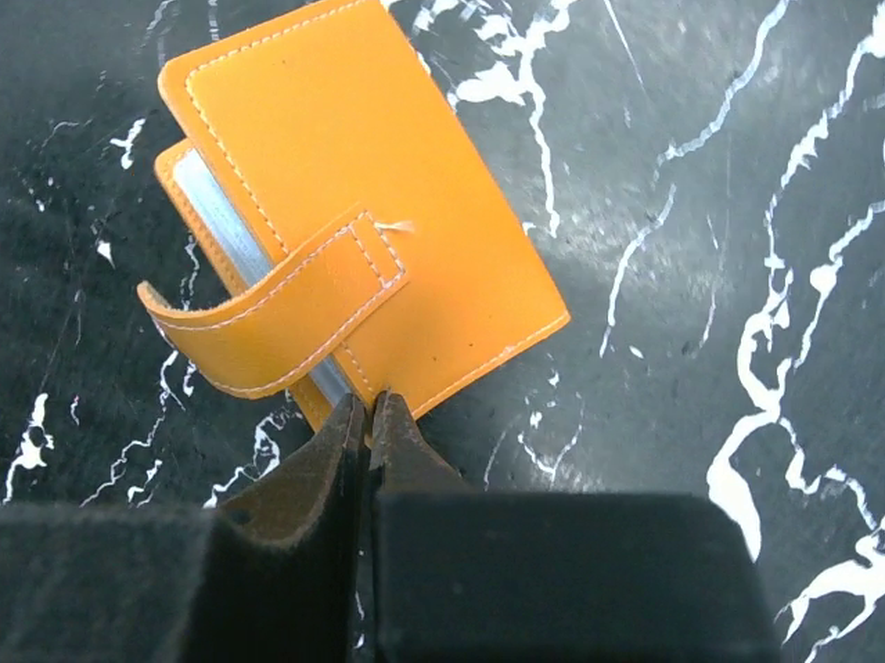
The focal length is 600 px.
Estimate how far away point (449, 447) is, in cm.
18.8
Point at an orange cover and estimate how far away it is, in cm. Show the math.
Location: (406, 292)
Edge pixels: (199, 50), (424, 410)
Size in pixels = sqrt((424 - 199)^2 + (410 - 50)^2) = 425 px
Real size: about 10.3 cm
Distance = focal length * real size / size in pixels = 600 * 10.3 / 425 = 14.5 cm
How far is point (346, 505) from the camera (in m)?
0.09
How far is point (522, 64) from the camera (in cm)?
17.6
